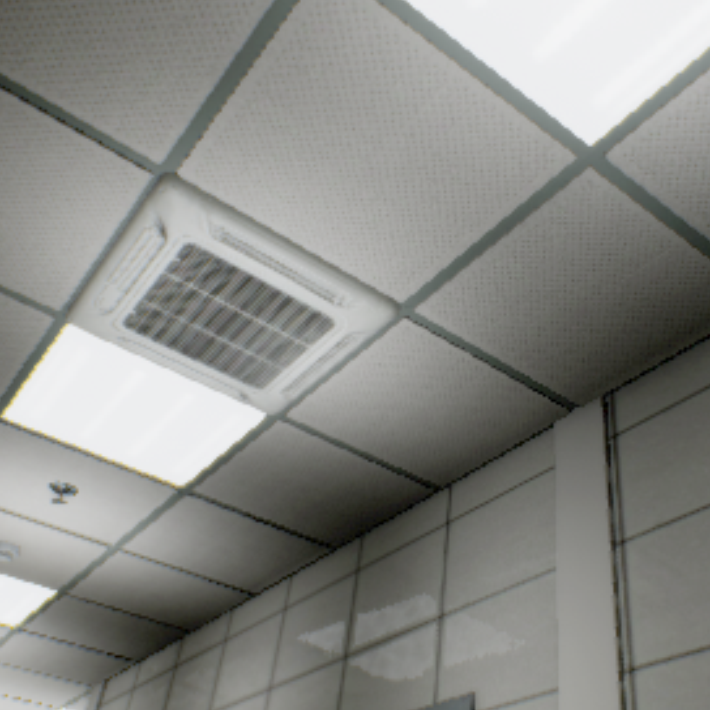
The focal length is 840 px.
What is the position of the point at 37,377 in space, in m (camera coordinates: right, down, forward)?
(-1.40, 0.10, 4.00)

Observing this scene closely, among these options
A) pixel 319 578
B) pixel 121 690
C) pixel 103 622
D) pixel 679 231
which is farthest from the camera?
pixel 121 690

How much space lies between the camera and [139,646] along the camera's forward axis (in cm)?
684

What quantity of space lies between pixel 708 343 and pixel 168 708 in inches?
191

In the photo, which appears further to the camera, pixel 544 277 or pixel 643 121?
pixel 544 277

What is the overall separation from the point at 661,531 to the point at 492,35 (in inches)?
72.1

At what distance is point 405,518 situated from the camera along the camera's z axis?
4.57 meters

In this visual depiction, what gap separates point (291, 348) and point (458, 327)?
69 cm

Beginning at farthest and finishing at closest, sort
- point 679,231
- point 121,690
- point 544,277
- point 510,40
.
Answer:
1. point 121,690
2. point 544,277
3. point 679,231
4. point 510,40

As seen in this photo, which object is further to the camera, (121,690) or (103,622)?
(121,690)

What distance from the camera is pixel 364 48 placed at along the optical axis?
2.43 m

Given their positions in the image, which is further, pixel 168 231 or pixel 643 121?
pixel 168 231

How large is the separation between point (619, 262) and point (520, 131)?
0.67 m

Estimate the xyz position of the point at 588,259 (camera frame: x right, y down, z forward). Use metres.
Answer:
(0.85, -0.34, 2.93)

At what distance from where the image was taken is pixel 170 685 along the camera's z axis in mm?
6386

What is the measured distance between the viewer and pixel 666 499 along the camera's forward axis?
3.00 m

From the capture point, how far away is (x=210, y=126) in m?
2.74

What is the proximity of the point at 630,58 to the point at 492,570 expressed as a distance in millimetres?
2306

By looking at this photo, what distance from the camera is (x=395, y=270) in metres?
3.12

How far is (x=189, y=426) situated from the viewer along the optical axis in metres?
4.17

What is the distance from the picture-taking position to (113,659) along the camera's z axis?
7164 mm

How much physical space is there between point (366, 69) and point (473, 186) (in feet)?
1.75

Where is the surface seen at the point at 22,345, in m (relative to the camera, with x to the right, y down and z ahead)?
(-1.40, -0.04, 3.83)
